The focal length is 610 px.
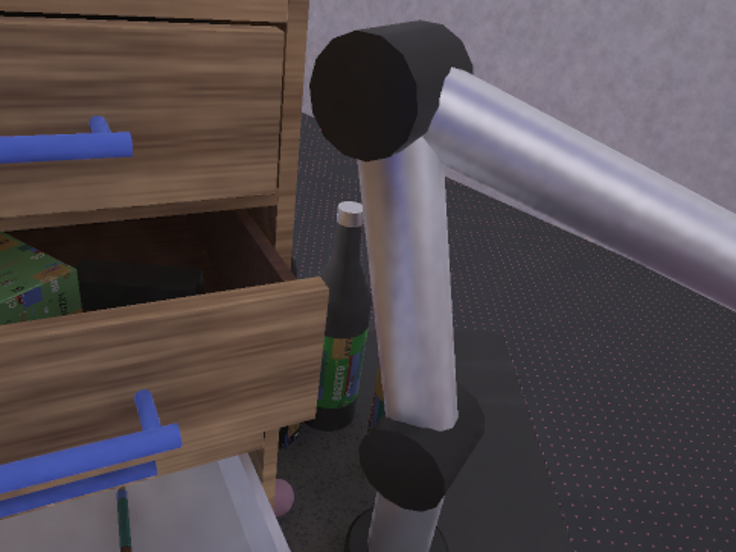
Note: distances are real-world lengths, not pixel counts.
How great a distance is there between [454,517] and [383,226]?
0.42 meters

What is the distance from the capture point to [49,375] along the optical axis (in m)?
0.26

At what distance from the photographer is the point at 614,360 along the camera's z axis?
7.728 ft

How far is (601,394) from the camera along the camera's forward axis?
2171 mm

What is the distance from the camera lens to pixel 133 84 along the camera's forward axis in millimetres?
291

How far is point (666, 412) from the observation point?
2.13 m

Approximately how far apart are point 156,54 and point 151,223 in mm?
257

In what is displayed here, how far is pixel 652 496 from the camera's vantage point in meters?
1.80

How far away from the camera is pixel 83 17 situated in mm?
499

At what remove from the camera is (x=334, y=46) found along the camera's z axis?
39.0 centimetres

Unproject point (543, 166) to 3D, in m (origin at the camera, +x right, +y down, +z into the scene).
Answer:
(0.118, -0.073, 0.416)

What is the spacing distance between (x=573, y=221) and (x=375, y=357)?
1.769ft

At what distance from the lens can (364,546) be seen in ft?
2.02

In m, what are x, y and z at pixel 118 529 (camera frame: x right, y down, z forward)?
(-0.207, 0.210, 0.503)

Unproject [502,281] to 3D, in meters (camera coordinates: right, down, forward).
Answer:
(0.602, 0.024, 2.770)
